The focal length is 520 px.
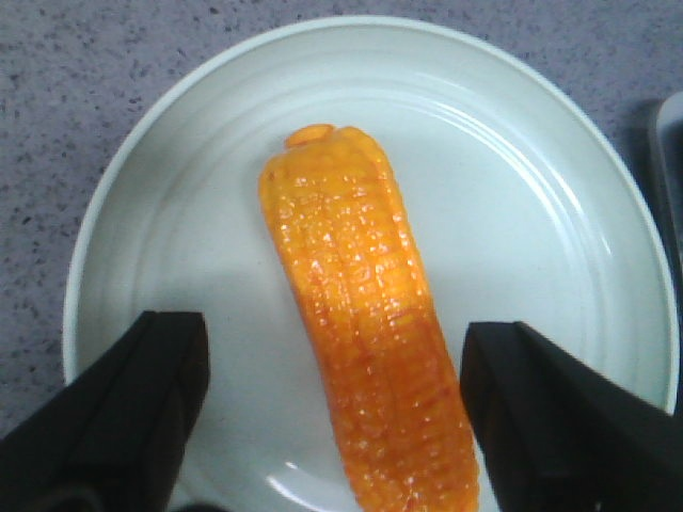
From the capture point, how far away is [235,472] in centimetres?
16.3

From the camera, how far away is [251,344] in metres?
0.173

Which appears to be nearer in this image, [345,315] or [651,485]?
[651,485]

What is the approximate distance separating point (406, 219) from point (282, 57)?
0.071 m

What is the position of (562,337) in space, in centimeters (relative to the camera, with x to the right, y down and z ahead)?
(8.2, 3.9, 19.6)

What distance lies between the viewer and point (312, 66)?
18.5 centimetres

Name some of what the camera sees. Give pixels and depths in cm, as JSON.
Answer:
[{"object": "pale green plate", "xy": [555, 181], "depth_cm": 20.1}]

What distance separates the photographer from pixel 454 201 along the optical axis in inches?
7.92

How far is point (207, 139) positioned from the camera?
177 mm

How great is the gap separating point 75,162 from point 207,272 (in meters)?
0.058

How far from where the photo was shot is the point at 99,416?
7.7 centimetres

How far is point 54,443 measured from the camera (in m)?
0.072

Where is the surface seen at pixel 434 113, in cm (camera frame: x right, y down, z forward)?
(3.5, -4.5, 20.0)

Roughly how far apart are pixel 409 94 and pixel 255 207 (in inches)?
2.83

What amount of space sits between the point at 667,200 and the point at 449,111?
91 mm

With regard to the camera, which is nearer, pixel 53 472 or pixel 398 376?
pixel 53 472

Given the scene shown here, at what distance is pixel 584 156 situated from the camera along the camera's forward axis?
0.195m

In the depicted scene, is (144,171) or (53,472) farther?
(144,171)
